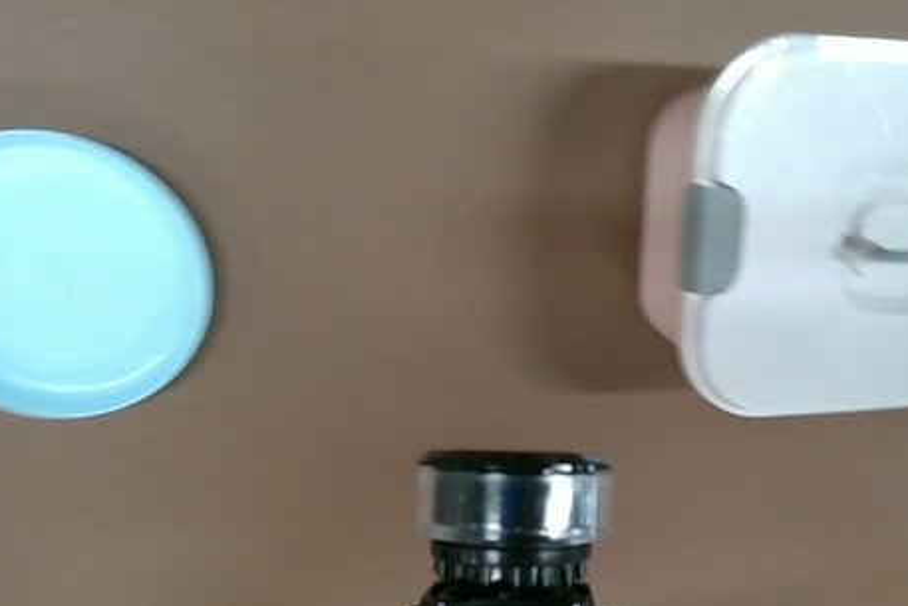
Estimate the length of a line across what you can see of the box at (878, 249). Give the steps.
Physical span ≈ 24.1 cm
Edge pixels: (871, 410), (889, 41)
Apparent span = √((889 − 871)² + (410 − 41)²) = 369 px
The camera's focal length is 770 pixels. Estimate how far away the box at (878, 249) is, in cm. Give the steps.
Distance = focal length × physical span / apparent span = 770 × 24.1 / 369 = 50.3 cm
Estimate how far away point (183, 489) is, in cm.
57.4
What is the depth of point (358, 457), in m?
0.607
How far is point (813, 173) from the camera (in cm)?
47.3
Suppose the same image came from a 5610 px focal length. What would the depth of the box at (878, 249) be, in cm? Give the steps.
Distance = focal length × physical span / apparent span = 5610 × 24.1 / 369 = 366.4 cm
